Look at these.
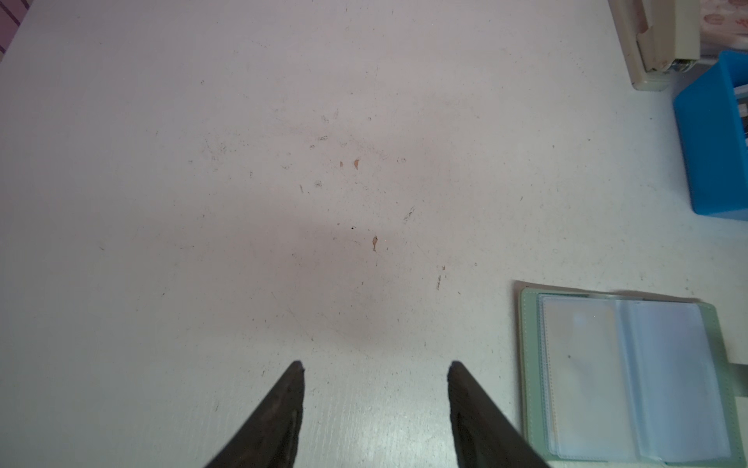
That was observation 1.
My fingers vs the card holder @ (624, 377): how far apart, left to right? The arm's lateral step to align the jaws with the card holder @ (624, 377) is 6.9 in right.
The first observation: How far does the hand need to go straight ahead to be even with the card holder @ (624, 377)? Projected onto the approach axis, the distance from the fingertips to the card holder @ (624, 377) comes to 2.2 in.
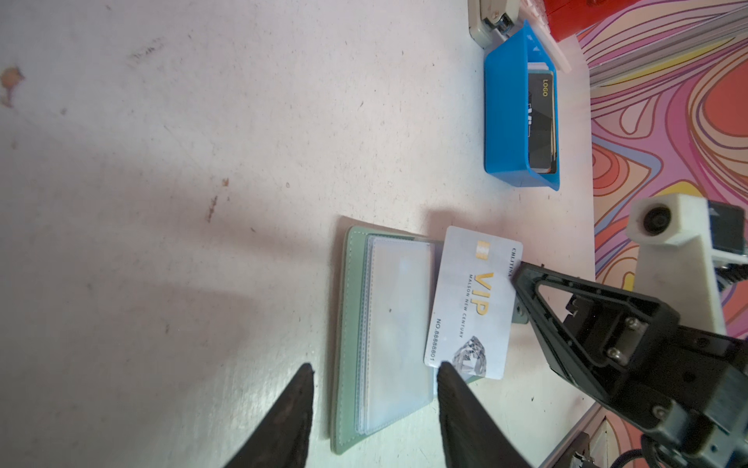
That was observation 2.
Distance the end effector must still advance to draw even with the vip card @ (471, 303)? The approach-axis offset between the TCP and the vip card @ (471, 303) is 2.9 in.
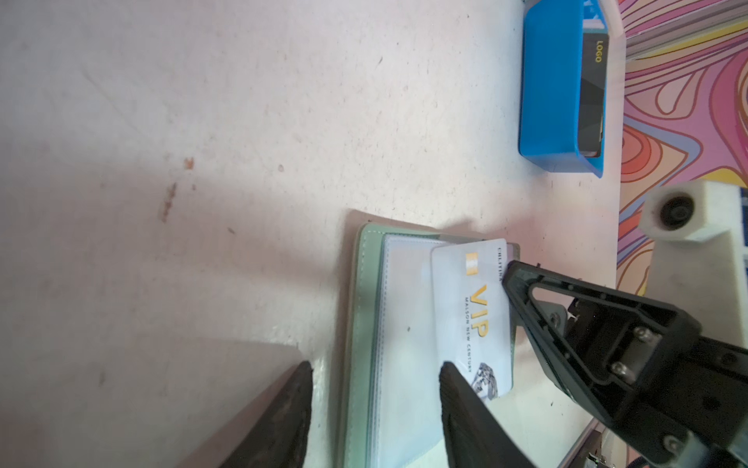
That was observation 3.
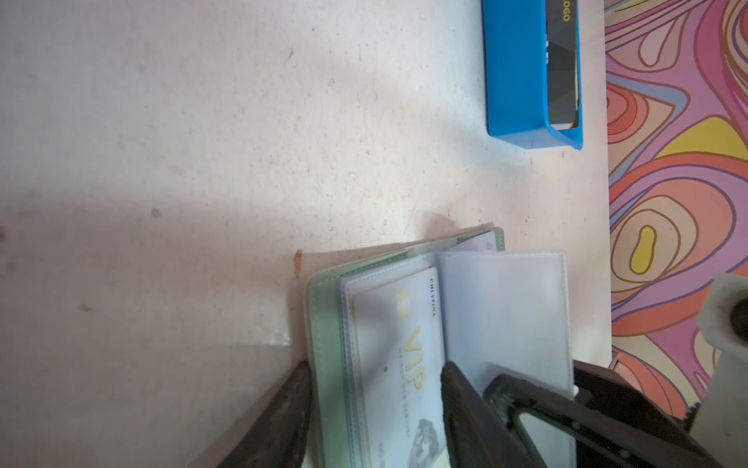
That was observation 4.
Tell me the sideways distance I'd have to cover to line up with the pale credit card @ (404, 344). In the left-right direction, the pale credit card @ (404, 344) is displaced from the claw by 0.5 in right.
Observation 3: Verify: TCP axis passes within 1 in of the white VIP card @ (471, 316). no
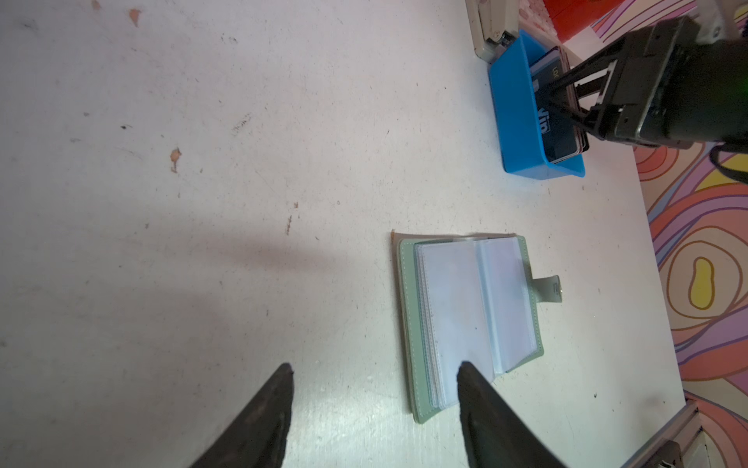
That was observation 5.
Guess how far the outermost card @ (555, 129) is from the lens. From the viewpoint of this photo, the outermost card @ (555, 129) is 10.0 in away.
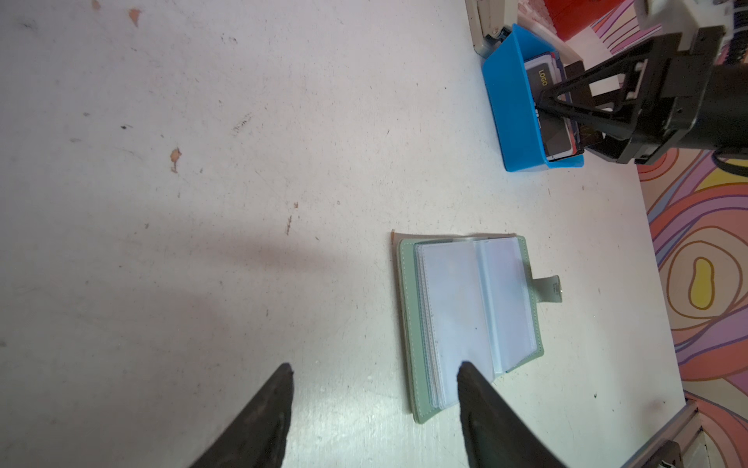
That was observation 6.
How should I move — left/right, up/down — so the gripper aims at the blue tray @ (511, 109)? To face the blue tray @ (511, 109) head-on, the hand should translate 5.3 in right and 2.8 in up.
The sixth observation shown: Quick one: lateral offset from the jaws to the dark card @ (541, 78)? Laterally, the dark card @ (541, 78) lies away from the gripper tips by 6.7 in right.
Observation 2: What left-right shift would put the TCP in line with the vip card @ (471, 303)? To be in line with the vip card @ (471, 303), the fingertips should slide 2.6 in right.
